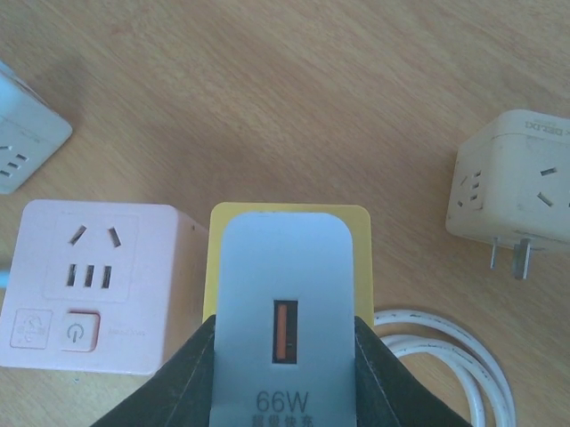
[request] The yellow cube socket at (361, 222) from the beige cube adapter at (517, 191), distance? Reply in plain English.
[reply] In the real scene, the yellow cube socket at (361, 222) and the beige cube adapter at (517, 191) are separated by 85 mm, point to point.
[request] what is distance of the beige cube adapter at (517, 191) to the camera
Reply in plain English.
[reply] The camera sees the beige cube adapter at (517, 191) at a depth of 157 mm.
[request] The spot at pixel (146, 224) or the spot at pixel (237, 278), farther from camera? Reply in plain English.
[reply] Comparing how far the spot at pixel (146, 224) and the spot at pixel (237, 278) are from the camera, the farther is the spot at pixel (146, 224).
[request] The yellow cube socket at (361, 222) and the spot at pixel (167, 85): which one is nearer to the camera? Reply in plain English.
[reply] Looking at the yellow cube socket at (361, 222) and the spot at pixel (167, 85), the camera sits closer to the yellow cube socket at (361, 222).
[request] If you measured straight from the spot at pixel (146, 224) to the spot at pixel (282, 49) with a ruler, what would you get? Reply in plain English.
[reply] The spot at pixel (146, 224) and the spot at pixel (282, 49) sit about 163 mm from each other.
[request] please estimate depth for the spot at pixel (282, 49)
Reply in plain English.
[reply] From the look of it, the spot at pixel (282, 49) is 233 mm from the camera.
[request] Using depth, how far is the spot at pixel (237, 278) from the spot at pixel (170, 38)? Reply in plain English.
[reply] The straight-line distance between the spot at pixel (237, 278) and the spot at pixel (170, 38) is 218 mm.
